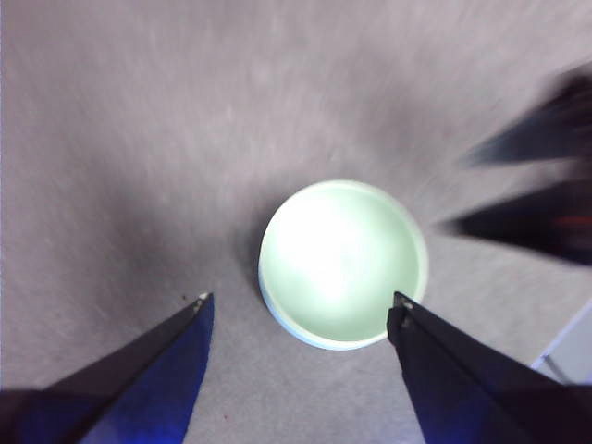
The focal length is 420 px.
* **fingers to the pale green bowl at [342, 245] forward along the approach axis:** 29 cm
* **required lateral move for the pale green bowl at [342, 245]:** Right
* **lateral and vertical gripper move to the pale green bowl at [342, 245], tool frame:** 4 cm right, 11 cm down
